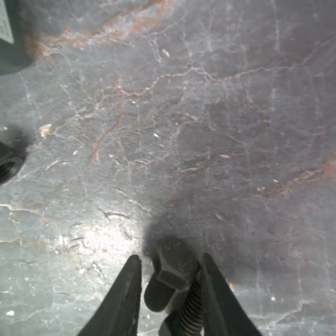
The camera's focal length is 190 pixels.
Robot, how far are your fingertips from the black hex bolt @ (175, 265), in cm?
0.6 centimetres
